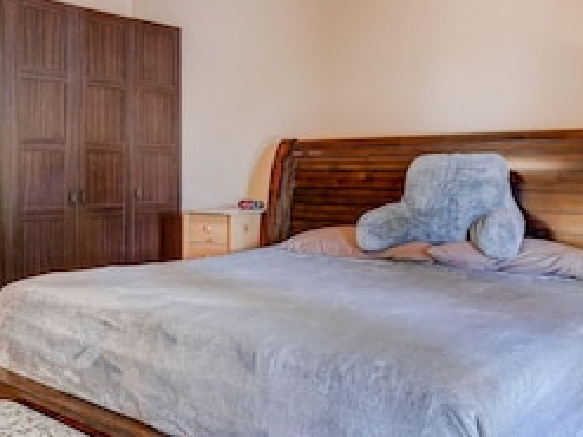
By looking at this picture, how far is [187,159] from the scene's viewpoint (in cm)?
516

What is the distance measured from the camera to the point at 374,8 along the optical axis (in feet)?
13.6

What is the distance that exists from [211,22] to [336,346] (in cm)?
373

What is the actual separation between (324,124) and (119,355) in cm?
268

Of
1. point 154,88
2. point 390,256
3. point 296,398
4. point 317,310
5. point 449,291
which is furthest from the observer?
point 154,88

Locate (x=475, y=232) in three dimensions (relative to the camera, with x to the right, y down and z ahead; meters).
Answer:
(0.86, 0.06, 3.38)

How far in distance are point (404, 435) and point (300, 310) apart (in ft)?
2.20

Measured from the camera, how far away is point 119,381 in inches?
81.3

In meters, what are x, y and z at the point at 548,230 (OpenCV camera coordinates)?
(1.23, 0.04, 3.50)

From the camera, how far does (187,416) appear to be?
6.21ft

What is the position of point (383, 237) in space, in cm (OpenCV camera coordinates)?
(45, 9, 355)

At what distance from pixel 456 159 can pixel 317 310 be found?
64.2 inches

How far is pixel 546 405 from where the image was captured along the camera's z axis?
178cm

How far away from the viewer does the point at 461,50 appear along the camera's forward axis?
12.7 feet

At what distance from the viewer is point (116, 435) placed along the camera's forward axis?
6.47 feet

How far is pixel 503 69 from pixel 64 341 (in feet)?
9.07

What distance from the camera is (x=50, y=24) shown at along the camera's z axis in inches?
158

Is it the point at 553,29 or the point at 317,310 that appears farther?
the point at 553,29

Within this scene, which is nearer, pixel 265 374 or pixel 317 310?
pixel 265 374

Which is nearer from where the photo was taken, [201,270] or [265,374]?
[265,374]

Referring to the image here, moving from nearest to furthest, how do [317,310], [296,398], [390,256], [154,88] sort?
1. [296,398]
2. [317,310]
3. [390,256]
4. [154,88]

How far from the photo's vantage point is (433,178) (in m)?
3.48

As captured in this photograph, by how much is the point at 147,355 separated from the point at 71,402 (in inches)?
15.9
